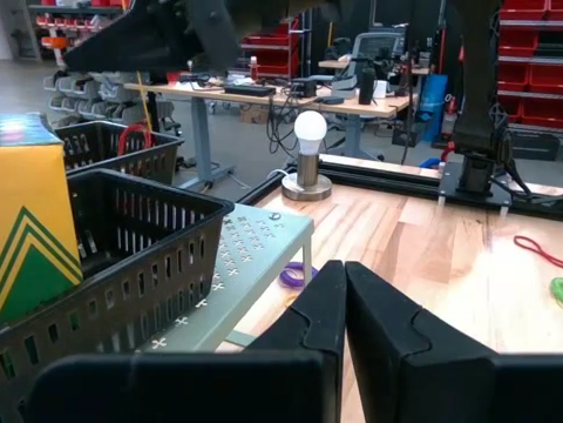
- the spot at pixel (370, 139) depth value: 130.8 in
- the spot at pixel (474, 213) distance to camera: 25.5 in
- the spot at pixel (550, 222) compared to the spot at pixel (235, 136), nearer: the spot at pixel (550, 222)
